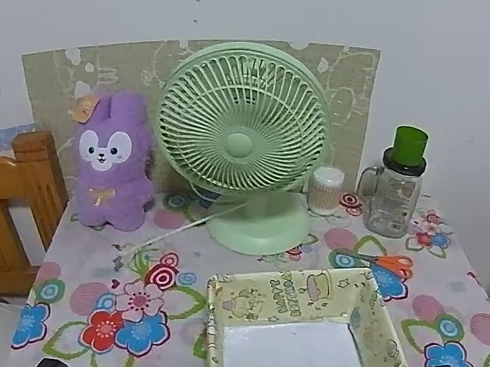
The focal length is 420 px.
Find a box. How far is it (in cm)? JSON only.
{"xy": [285, 324], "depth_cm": 53.1}
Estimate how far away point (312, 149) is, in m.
0.50
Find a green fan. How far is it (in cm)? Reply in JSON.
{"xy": [240, 113], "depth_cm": 45.2}
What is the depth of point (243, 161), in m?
0.49
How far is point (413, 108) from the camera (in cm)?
68.9
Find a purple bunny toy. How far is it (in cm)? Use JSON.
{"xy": [112, 144], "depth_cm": 62.0}
